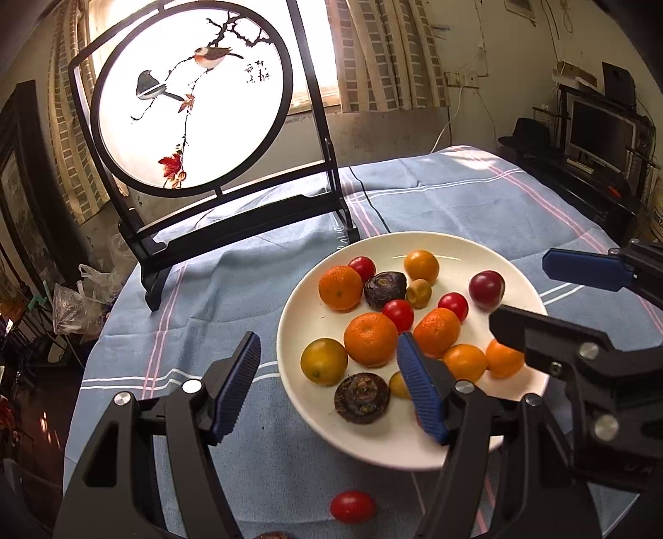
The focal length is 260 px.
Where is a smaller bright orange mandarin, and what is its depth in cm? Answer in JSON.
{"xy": [339, 285], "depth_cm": 24.3}
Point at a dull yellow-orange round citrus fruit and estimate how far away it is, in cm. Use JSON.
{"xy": [466, 362], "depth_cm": 16.3}
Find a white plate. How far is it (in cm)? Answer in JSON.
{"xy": [392, 442], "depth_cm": 15.2}
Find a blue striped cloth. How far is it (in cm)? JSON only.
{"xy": [281, 476], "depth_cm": 15.0}
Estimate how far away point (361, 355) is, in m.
0.193
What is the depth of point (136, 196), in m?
0.915
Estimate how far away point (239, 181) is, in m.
0.996
